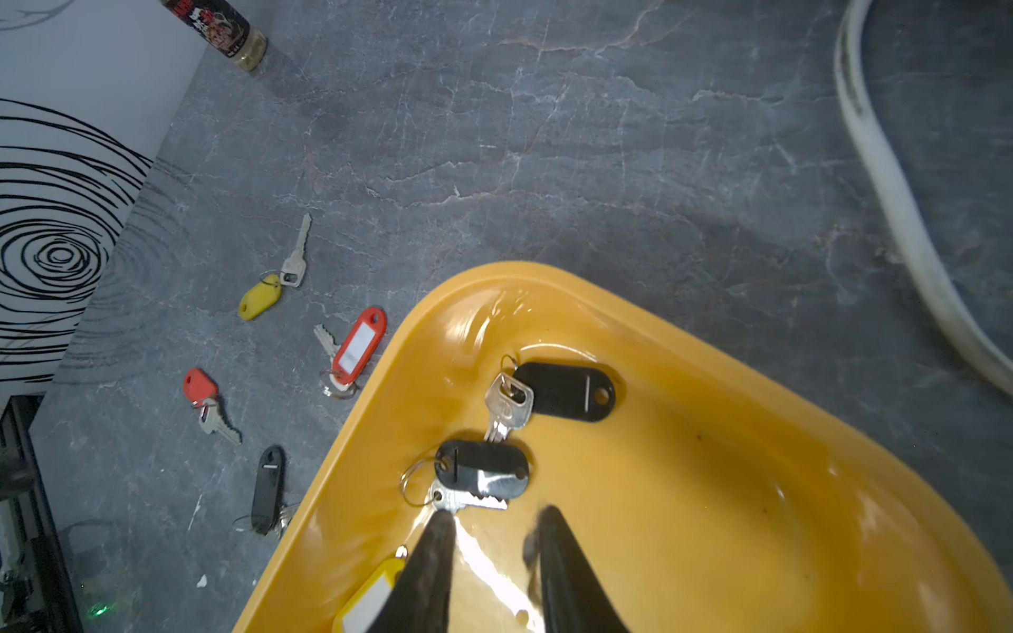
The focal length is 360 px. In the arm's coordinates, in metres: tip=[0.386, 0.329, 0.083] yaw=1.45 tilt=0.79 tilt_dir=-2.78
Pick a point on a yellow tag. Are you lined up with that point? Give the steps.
Yellow tag: pixel (261, 297)
Spot straight below the gripper: (564, 471)
Offset right in the image ≈ -0.228 m
Offset up in the image ≈ 0.097 m
Image right, in the arm's axes = (cos(yaw), sin(yaw)) = (cos(1.45), sin(1.45)) = (0.121, 0.993)
Image up, in the arm's axes = (-sin(yaw), cos(yaw)) = (-0.993, 0.121)
Move = offset right · image right + offset up · image up = -0.228 · (0.121, 0.993) + 0.097 · (-0.993, 0.121) = (-0.124, -0.215) m
New position = tip + move = (0.386, 0.329) + (-0.124, -0.215) = (0.262, 0.114) m
Distance to move = √((-0.124)² + (-0.215)²) = 0.248 m
Lined up (within 0.02 m)? 0.248 ≥ 0.02, so no
